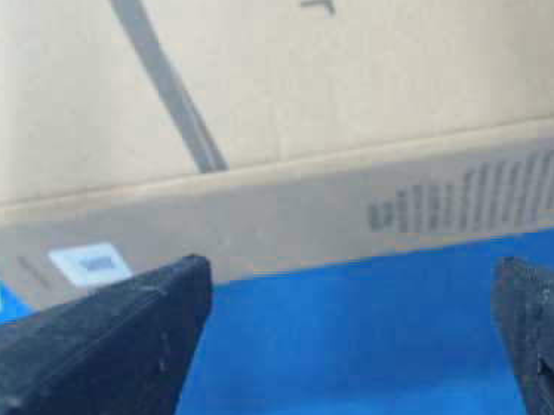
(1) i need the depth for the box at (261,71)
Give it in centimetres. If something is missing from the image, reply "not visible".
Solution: 29.9 centimetres
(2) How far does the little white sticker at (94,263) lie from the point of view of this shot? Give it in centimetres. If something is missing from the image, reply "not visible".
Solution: 32.0 centimetres
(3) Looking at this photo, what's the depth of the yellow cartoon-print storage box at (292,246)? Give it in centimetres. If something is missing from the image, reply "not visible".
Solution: not visible
